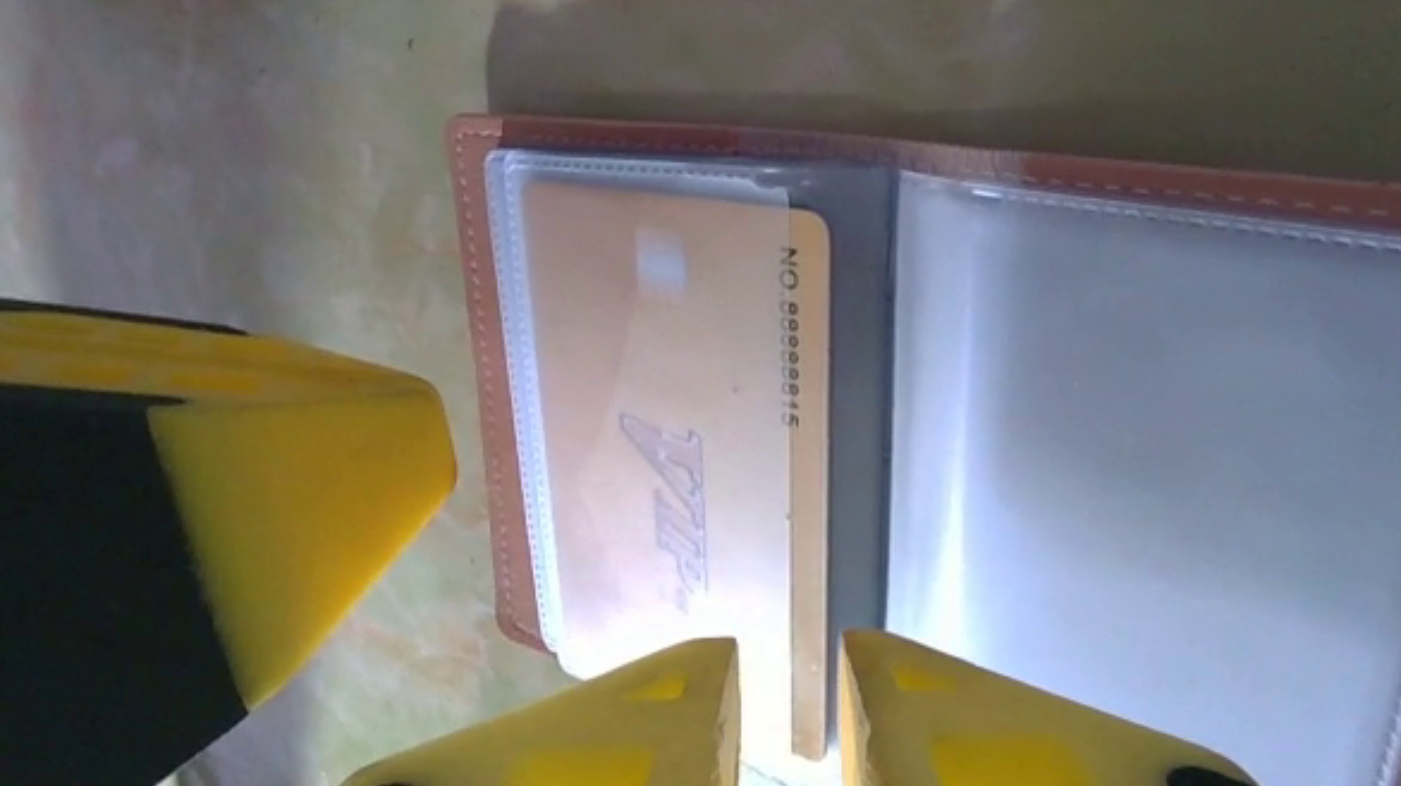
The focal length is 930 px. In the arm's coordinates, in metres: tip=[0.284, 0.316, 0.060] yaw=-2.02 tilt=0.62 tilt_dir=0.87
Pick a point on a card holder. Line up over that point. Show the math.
Card holder: pixel (1177, 455)
Spot straight below the gripper: (935, 536)
Gap right in the picture ≈ 0.028 m
Gap up in the picture ≈ 0.018 m
Picture right, in the arm's axes = (cos(yaw), sin(yaw)) = (cos(-2.02), sin(-2.02)) = (-0.434, -0.901)
Picture up, in the arm's axes = (-sin(yaw), cos(yaw)) = (0.901, -0.434)
Move = gap right × picture right + gap up × picture up = 0.028 × (-0.434, -0.901) + 0.018 × (0.901, -0.434) = (0.004, -0.033) m
New position = tip + move = (0.284, 0.316) + (0.004, -0.033) = (0.288, 0.283) m
Length of the move = √(0.004² + (-0.033)²) = 0.033 m
Lined up before moving (within 0.02 m)? 0.033 ≥ 0.02, so no
